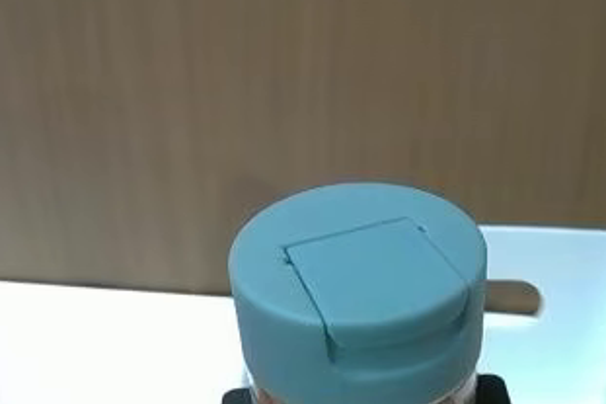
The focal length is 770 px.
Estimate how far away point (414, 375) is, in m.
0.119
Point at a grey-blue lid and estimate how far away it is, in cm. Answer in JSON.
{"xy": [357, 278], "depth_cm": 12.3}
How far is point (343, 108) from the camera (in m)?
0.426
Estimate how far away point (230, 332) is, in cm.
47.3
